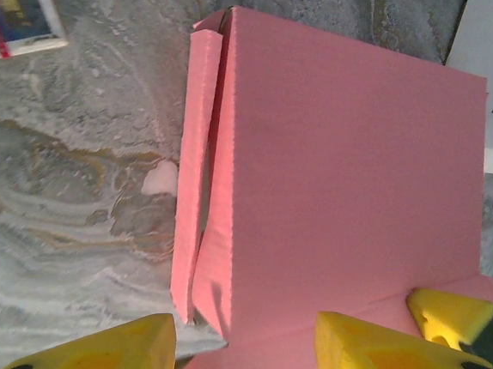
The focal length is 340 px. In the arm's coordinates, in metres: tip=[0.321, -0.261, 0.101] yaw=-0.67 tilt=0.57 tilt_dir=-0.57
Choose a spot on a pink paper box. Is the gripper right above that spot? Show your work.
Pink paper box: at (331, 135)
Spot straight below the gripper: (145, 219)
Gap right in the image: about 0.076 m
Gap up in the image: about 0.039 m
Image right, in the arm's axes = (cos(yaw), sin(yaw)) = (cos(-0.67), sin(-0.67)) = (0.784, -0.621)
Image up, in the arm's axes = (-sin(yaw), cos(yaw)) = (0.621, 0.784)
Move = gap right * image right + gap up * image up = 0.076 * (0.784, -0.621) + 0.039 * (0.621, 0.784) = (0.084, -0.017) m
Goal = tip + move = (0.321, -0.261) + (0.084, -0.017) = (0.405, -0.278) m
Distance to move = sqrt(0.084^2 + (-0.017)^2) = 0.086 m
Lined up (within 0.02 m)? 0.086 >= 0.02, so no
